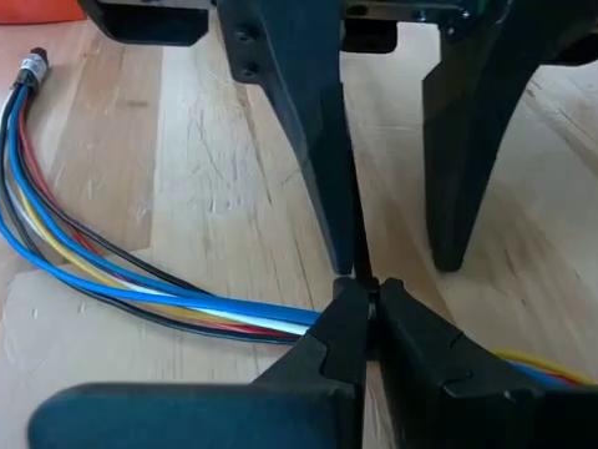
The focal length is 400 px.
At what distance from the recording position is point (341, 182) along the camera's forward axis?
4.29 inches

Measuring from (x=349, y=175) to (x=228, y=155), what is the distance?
0.260ft

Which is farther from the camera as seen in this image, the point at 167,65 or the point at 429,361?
the point at 167,65

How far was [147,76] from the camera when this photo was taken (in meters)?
0.225

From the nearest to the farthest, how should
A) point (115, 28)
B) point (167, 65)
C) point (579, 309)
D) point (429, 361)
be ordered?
point (429, 361), point (579, 309), point (115, 28), point (167, 65)

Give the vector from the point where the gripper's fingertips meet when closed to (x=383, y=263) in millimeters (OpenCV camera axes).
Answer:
(9, -7, 21)

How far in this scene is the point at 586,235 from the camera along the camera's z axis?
129 millimetres

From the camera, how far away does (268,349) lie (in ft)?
0.373

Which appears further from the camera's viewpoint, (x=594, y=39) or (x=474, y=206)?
(x=594, y=39)

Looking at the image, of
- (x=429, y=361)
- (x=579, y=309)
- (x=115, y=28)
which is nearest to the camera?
(x=429, y=361)

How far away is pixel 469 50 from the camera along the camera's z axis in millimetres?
113

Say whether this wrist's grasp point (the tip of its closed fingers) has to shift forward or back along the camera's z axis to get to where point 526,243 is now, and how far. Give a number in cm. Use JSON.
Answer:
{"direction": "forward", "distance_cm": 2.1}

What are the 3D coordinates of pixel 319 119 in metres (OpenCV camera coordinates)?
(0.006, -0.027, 0.106)

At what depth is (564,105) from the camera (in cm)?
17.9

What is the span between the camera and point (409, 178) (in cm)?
15.4

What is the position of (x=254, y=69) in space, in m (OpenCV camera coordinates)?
(-0.014, -0.050, 0.133)

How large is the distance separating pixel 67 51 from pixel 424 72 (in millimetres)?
210

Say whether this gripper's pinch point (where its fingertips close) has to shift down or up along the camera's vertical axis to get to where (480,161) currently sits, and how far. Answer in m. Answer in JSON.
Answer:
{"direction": "up", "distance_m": 0.038}

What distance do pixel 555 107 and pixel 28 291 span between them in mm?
223

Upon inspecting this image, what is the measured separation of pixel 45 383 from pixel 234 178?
9.0 centimetres

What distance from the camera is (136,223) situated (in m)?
0.151

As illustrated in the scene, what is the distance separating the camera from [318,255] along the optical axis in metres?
0.134

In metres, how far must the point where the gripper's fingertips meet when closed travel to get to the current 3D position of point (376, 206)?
0.047

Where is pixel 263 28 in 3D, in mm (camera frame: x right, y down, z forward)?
(-9, -50, 103)

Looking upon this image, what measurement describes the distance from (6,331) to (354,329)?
4.37 inches

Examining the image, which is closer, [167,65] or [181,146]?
[181,146]

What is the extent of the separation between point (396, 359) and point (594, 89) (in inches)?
7.49
